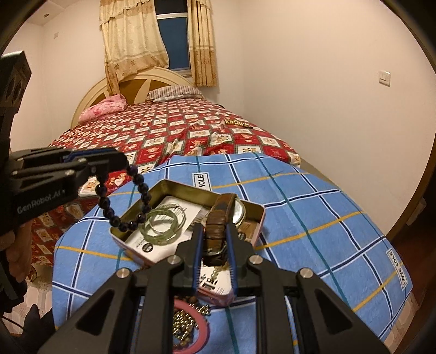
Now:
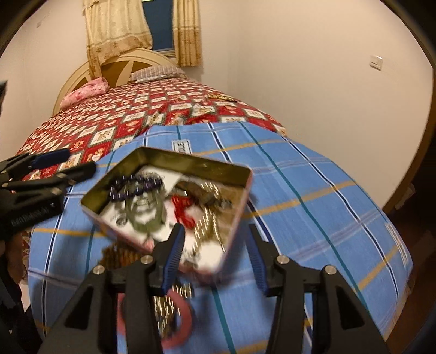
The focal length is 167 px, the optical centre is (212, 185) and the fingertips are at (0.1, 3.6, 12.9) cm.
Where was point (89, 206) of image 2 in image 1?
[117, 232]
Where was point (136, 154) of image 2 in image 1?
[159, 185]
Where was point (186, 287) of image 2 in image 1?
[204, 307]
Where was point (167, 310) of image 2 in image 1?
[187, 326]
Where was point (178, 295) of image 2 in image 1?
[196, 312]
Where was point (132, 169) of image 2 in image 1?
[155, 198]
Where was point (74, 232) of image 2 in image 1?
[101, 254]
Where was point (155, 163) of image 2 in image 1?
[177, 194]
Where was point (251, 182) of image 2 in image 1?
[263, 219]
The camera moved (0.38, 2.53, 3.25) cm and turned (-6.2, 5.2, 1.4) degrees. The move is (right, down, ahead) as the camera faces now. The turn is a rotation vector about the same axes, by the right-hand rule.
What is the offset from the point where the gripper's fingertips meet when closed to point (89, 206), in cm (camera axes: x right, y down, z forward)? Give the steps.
Match in image 1: (117, 232)
Lens distortion: too large to triangulate
Depth by eye ≈ 18.9 cm
Right of the camera ≈ -17.5 cm
Down from the camera ≈ 2.9 cm
Offset = (right, down, depth) - fingertips = (-17.5, 2.9, 18.9) - (0.1, 3.6, 12.9) = (-17.6, -0.7, 6.0) cm
Between the fingers? no
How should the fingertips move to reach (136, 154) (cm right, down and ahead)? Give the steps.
Match in image 1: (159, 185)
Lens distortion: too large to triangulate
Depth by eye ≈ 26.5 cm
Right of the camera ≈ -13.3 cm
Down from the camera ≈ -5.5 cm
Offset = (right, down, depth) - fingertips = (-13.3, -5.5, 26.5) - (0.1, 3.6, 12.9) = (-13.4, -9.1, 13.6) cm
Between the fingers? no
